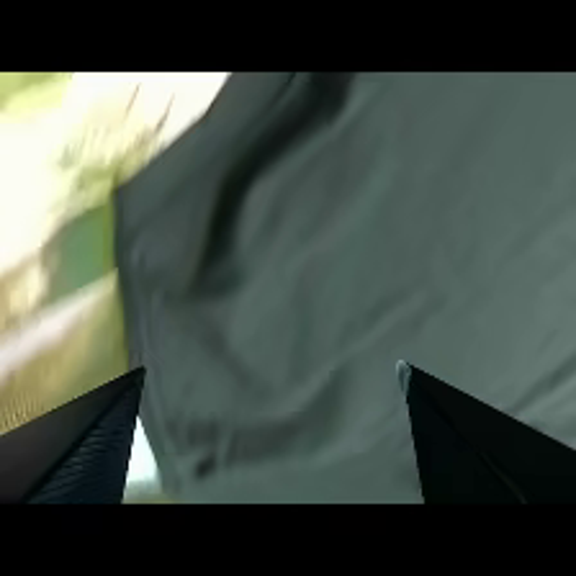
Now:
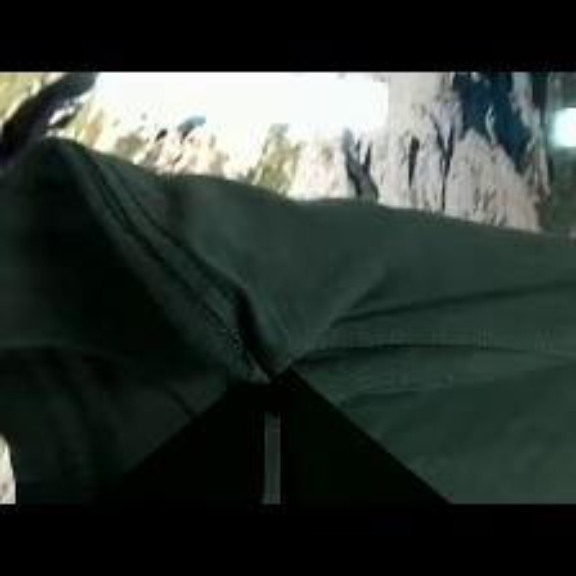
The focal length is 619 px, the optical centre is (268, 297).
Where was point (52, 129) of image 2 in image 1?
out of view
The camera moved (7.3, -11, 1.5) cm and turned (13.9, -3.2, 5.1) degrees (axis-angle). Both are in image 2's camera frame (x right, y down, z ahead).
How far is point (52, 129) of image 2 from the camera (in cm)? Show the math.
Same point in image 1: out of view, so can't triangulate
Depth ~ 20.0 cm
